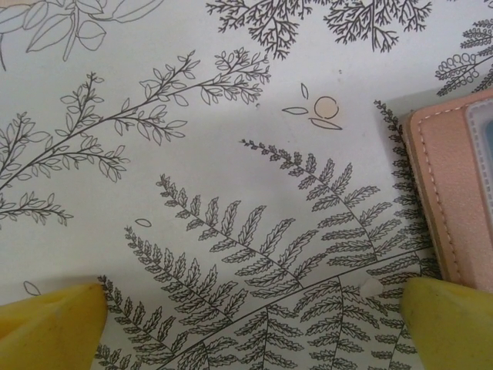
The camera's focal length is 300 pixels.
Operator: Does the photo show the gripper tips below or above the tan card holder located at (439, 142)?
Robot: Below.
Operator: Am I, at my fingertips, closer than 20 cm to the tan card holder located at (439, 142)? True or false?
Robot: True.
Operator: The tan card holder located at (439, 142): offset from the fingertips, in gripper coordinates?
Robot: 5.4 cm to the right, 4.5 cm up, 1.5 cm forward.
